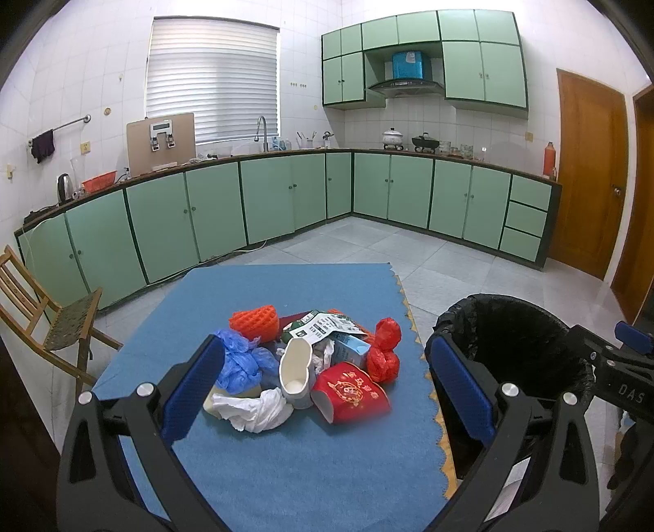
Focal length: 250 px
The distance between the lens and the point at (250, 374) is 0.27 m.
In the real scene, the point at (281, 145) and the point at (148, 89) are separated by 1.53 m, point to point.
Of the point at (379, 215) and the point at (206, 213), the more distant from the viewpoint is the point at (379, 215).
